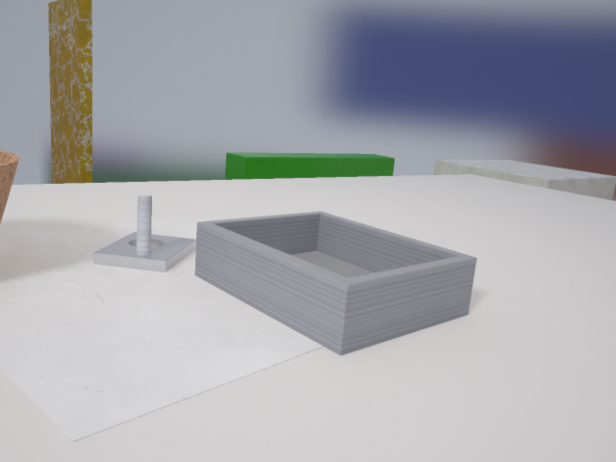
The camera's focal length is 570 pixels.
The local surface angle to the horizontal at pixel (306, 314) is 90°.
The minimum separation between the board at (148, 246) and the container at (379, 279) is 22 millimetres.
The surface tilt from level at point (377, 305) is 90°.
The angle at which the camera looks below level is 13°.
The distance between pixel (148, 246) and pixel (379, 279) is 199 millimetres.
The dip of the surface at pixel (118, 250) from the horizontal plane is 1°.
